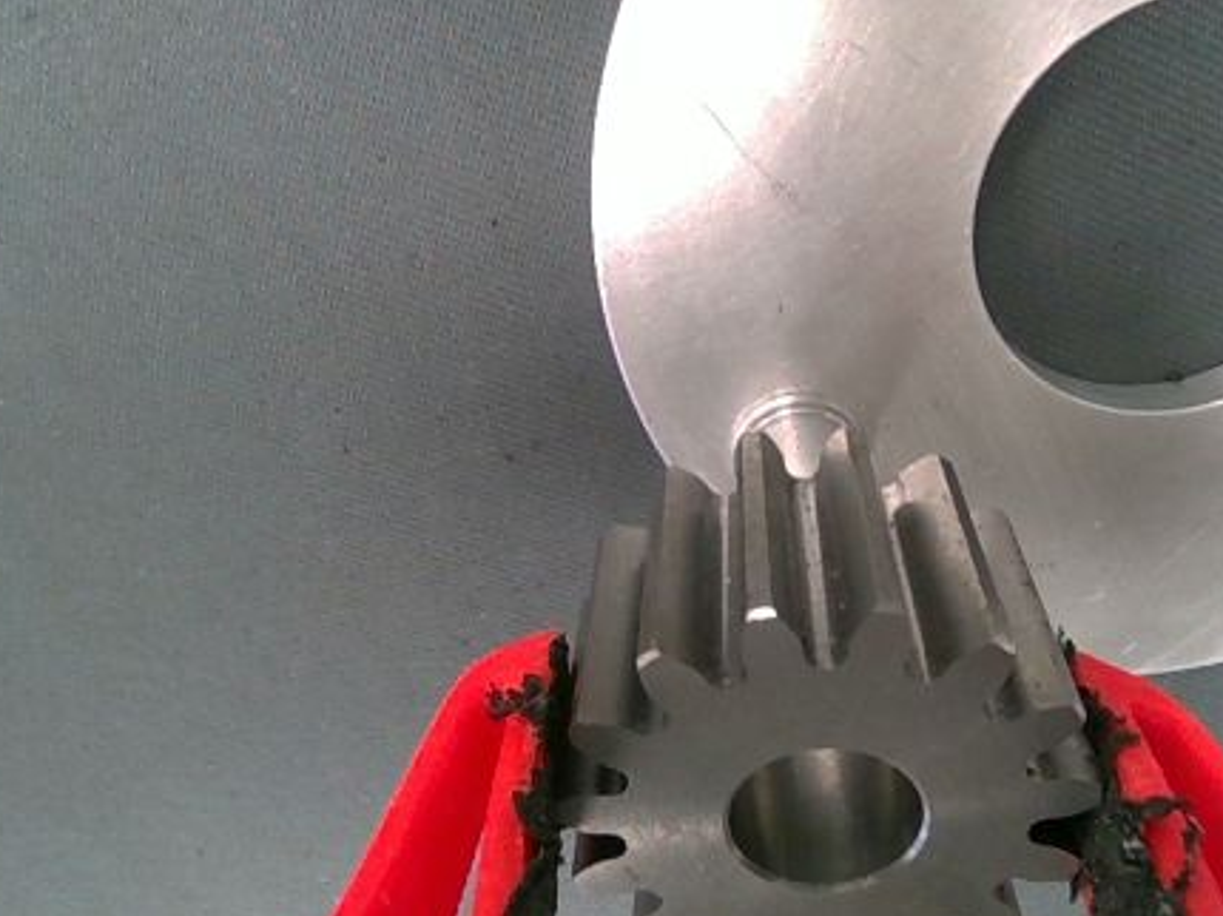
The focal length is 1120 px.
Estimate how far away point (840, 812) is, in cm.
9.1
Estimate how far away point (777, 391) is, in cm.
13.9
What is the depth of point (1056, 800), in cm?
8.3
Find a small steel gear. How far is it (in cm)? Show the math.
Pixel: (829, 718)
Opposite edges: (573, 744), (1063, 655)
Size in the image = sqrt((1063 - 573)^2 + (744 - 655)^2) = 498 px
True size: about 3.7 cm
Distance from the camera = focal length * true size / size in the image = 1120 * 3.7 / 498 = 8.3 cm
